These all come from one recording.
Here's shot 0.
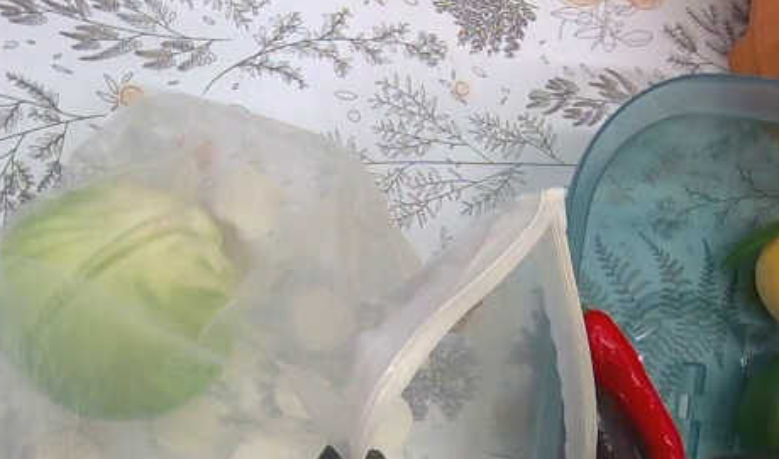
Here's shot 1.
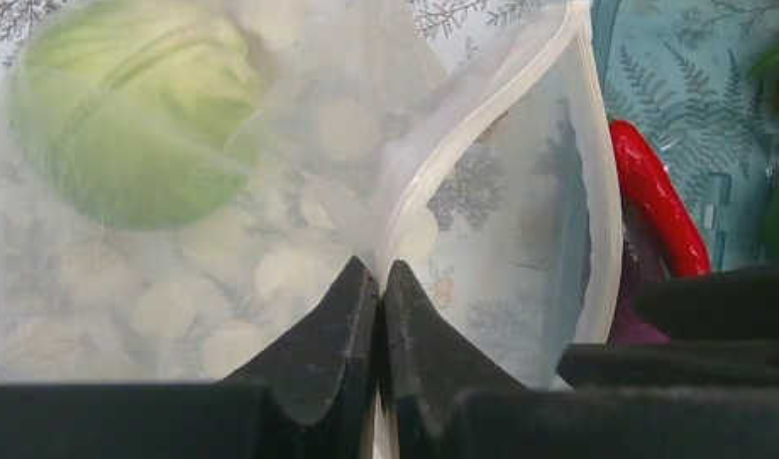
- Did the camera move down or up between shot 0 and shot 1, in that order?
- down
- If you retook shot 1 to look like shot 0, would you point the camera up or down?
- up
